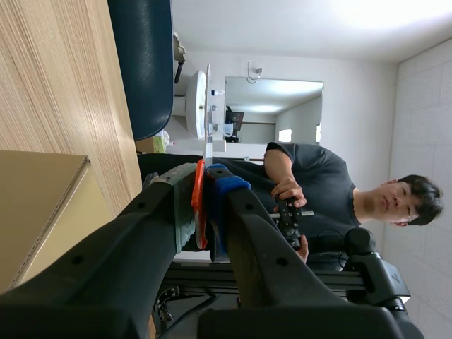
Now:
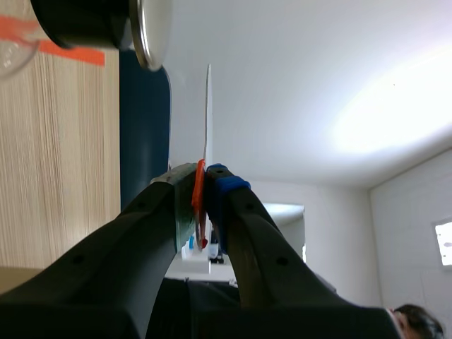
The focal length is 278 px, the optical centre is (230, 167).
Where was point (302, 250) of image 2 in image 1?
[316, 129]
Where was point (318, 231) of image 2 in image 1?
[335, 110]
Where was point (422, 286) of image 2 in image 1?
[432, 162]
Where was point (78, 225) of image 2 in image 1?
[74, 104]
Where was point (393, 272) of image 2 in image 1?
[406, 150]
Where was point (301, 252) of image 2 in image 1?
[315, 131]
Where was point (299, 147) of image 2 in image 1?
[325, 11]
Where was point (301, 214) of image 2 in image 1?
[320, 91]
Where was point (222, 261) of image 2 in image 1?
[236, 140]
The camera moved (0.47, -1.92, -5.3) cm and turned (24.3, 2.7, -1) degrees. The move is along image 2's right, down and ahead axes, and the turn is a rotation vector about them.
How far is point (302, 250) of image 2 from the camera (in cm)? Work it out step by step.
Match in image 1: (316, 129)
Lens distortion: small
Without the rotation = (316, 129) rotated by (-24.3, -2.7, 1) degrees = (304, 251)
Parallax in x = 304 − 302 = 2 px, too small to triangulate
Depth by eye ≈ 281.1 cm
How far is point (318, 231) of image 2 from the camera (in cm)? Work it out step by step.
Match in image 1: (335, 110)
Lens distortion: small
Without the rotation = (335, 110) rotated by (-24.3, -2.7, 1) degrees = (321, 231)
Parallax in x = 321 − 318 = 3 px, too small to triangulate
Depth by eye ≈ 277.3 cm
